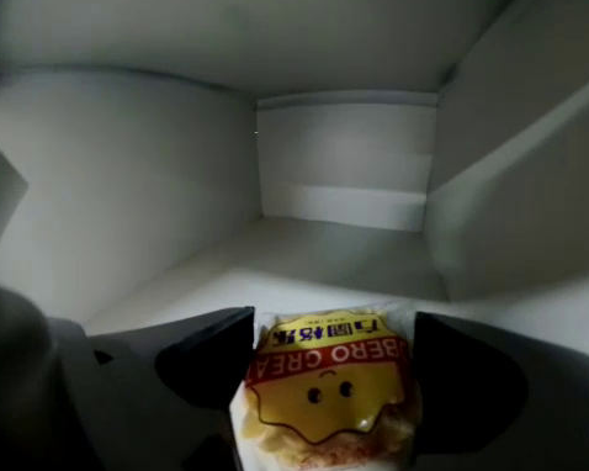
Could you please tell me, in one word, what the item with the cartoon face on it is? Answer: Snack
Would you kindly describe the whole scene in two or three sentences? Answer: The view looks into a plain, pale box-like space with white or grey walls, and the lighting is dim. At the bottom, two dark gripper fingers are on either side of a small yellow and red packaged item with a cartoon face, which appears upside down or tilted in its printing.
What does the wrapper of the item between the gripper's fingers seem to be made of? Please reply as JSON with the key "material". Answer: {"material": "plastic"}
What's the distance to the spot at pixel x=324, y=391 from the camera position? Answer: 0.060 m
